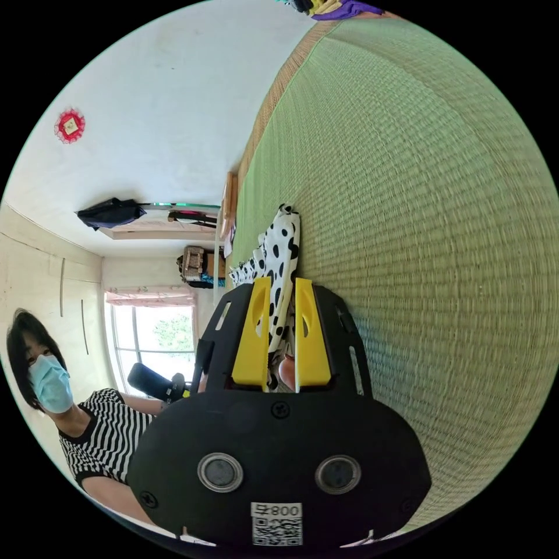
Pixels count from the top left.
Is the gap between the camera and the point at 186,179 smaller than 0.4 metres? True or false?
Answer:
false
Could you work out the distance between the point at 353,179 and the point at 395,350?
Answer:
about 0.156 metres
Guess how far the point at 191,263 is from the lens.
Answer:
about 2.423 metres
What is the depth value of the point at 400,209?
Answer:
about 0.093 metres
